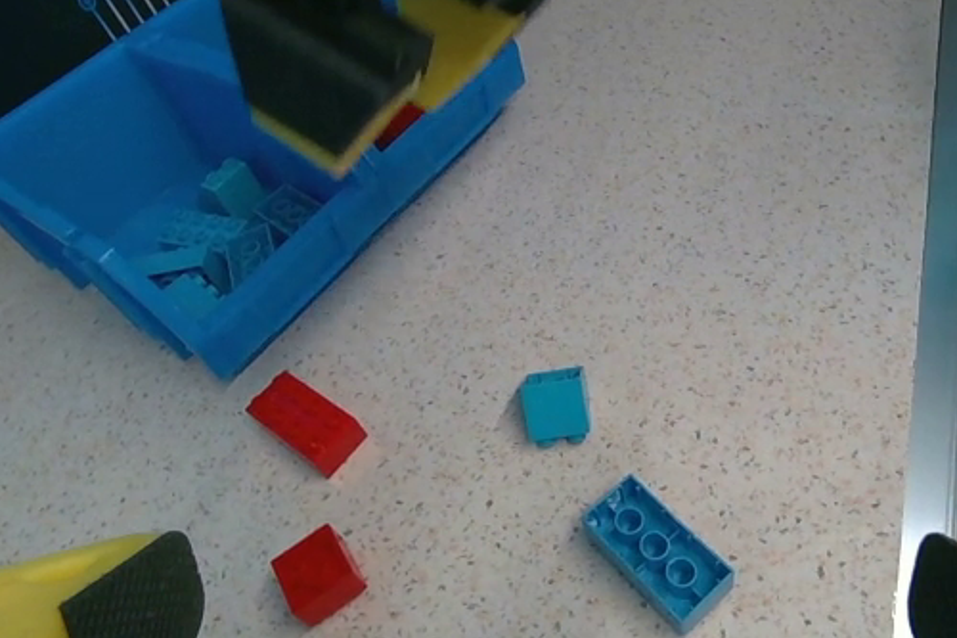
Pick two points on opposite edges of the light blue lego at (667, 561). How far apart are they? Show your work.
Real size ≈ 6.6 cm
Opposite edges: (605, 499), (712, 606)
Size in pixels = √((712 - 605)² + (606 - 499)²) = 151 px
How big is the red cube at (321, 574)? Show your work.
Real size ≈ 3.3 cm
Opposite edges: (285, 599), (348, 556)
Size in pixels = √((348 - 285)² + (599 - 556)²) = 76 px
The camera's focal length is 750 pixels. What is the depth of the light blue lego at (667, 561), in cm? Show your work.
Depth = focal length × real size / size in pixels = 750 × 6.6 / 151 = 32.8 cm
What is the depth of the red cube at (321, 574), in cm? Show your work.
Depth = focal length × real size / size in pixels = 750 × 3.3 / 76 = 32.6 cm
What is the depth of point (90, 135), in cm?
51.9
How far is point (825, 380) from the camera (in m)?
0.38
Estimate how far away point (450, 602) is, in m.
0.35
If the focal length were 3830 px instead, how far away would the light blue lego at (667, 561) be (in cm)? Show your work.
Depth = focal length × real size / size in pixels = 3830 × 6.6 / 151 = 167.4 cm
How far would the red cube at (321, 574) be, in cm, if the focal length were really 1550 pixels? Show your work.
Depth = focal length × real size / size in pixels = 1550 × 3.3 / 76 = 67.3 cm
